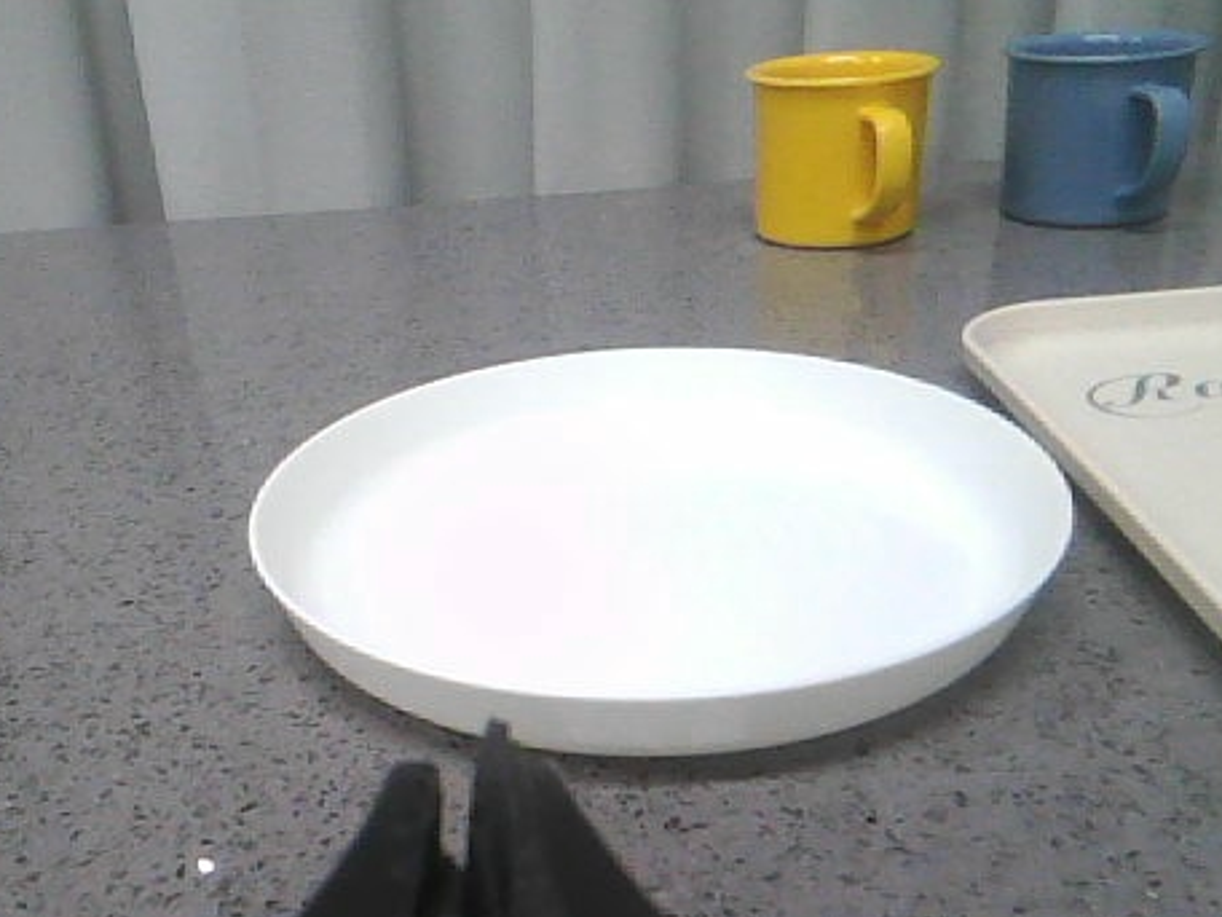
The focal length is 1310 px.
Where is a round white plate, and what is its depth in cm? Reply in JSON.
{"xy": [663, 540], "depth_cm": 32.7}
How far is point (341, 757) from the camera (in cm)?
25.7
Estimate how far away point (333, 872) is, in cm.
9.8
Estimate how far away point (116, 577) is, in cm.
33.6
